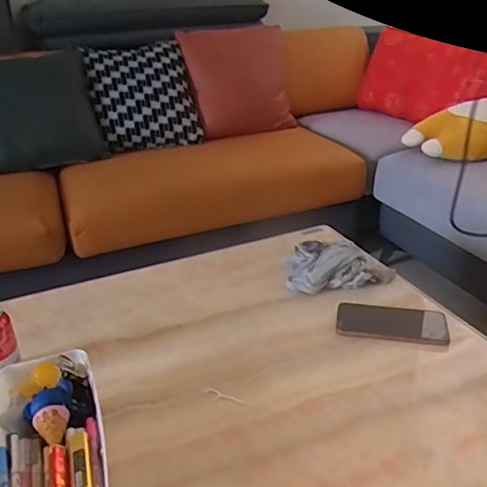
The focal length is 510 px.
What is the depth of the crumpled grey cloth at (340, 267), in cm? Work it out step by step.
Opposite edges: (285, 285), (394, 269)
True size across the view ≈ 19.6 cm
Apparent size = √((394 − 285)² + (285 − 269)²) = 110 px
Distance from the camera = focal length × true size / apparent size = 510 × 19.6 / 110 = 90.9 cm
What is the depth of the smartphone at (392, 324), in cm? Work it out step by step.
Opposite edges: (336, 319), (448, 330)
True size across the view ≈ 17.3 cm
Apparent size = √((448 − 336)² + (330 − 319)²) = 113 px
Distance from the camera = focal length × true size / apparent size = 510 × 17.3 / 113 = 78.1 cm
